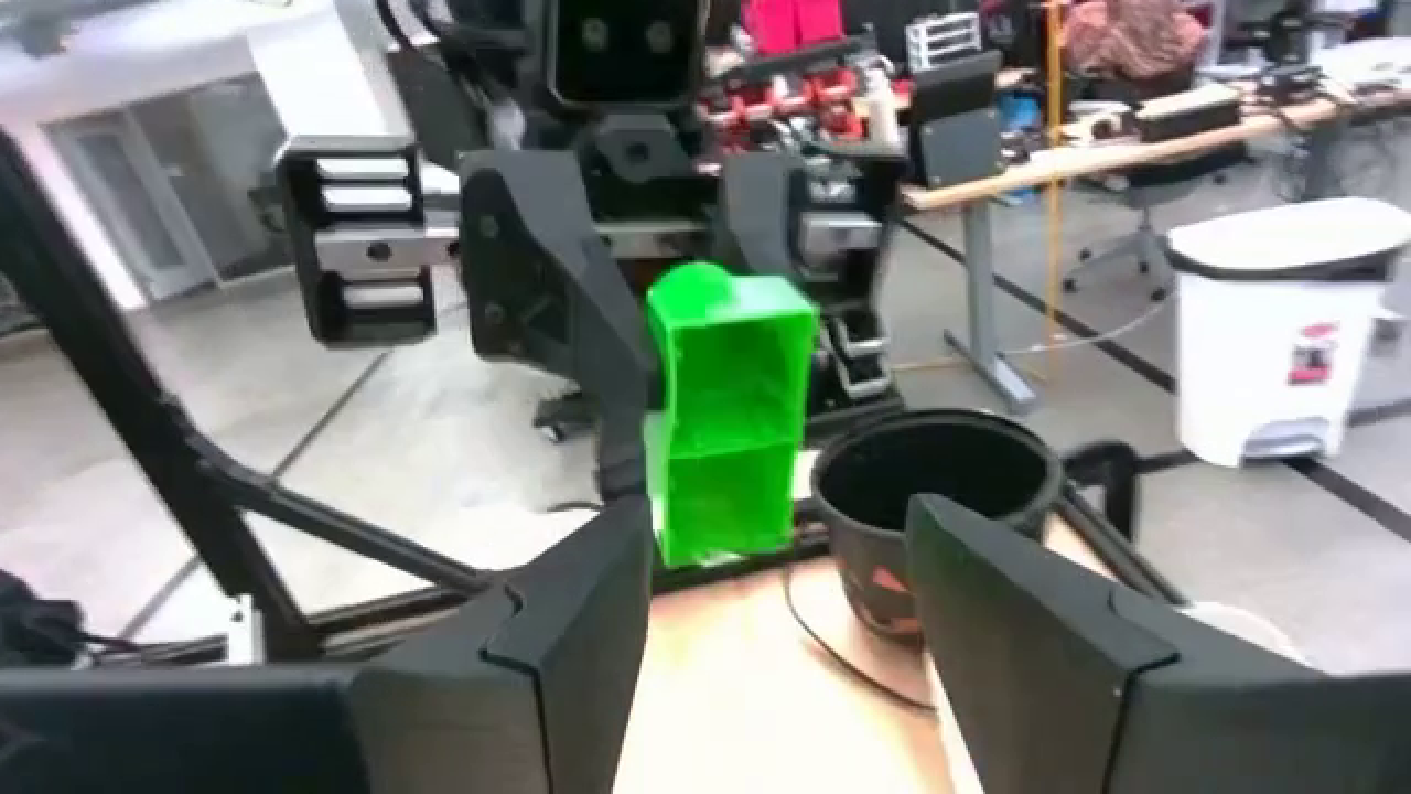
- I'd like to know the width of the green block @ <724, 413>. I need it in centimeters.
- About 3.2 cm.
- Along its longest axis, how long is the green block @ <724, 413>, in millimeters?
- About 64 mm.
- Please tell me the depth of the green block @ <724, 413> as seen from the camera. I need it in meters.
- About 0.151 m.
